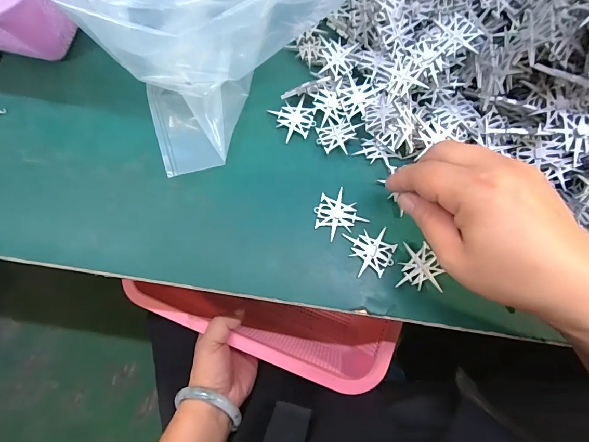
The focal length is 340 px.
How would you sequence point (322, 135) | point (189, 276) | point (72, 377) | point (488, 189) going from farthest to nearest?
point (72, 377), point (322, 135), point (189, 276), point (488, 189)

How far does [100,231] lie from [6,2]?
15.6 centimetres

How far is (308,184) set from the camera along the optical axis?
0.267m

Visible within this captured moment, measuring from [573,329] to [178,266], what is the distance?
0.240 m

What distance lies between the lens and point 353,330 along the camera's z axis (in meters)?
0.404

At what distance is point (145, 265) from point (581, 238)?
272mm

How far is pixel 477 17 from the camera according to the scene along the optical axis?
0.827ft

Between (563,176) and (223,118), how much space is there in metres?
0.265

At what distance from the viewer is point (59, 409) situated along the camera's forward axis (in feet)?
2.832

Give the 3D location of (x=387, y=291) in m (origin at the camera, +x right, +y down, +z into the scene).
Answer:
(0.068, 0.052, 0.247)

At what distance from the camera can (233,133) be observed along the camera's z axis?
275 mm

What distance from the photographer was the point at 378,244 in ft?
0.833

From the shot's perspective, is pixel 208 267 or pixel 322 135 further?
pixel 322 135

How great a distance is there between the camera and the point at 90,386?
87.5 centimetres

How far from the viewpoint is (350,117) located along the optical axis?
0.278 m

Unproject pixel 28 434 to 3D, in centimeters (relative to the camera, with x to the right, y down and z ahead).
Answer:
(-66.4, 53.2, 84.1)

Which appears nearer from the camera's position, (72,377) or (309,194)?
(309,194)

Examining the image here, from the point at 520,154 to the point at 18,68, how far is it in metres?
0.423

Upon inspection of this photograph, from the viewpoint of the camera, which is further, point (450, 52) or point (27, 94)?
point (27, 94)

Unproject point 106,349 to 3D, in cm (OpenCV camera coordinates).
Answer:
(-49.2, 33.8, 88.4)

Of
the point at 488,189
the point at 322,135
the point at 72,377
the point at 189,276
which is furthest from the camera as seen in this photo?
the point at 72,377

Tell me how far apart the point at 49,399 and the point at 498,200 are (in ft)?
3.671

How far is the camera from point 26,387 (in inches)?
34.70
